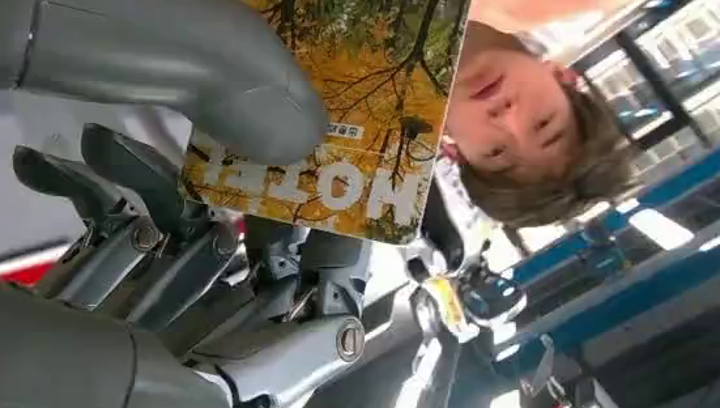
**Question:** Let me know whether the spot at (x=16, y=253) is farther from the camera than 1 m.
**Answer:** yep

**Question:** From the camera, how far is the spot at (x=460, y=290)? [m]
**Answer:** 1.80

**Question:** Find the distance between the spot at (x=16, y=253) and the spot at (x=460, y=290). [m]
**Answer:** 1.58

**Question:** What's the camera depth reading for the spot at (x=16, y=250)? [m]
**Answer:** 1.95

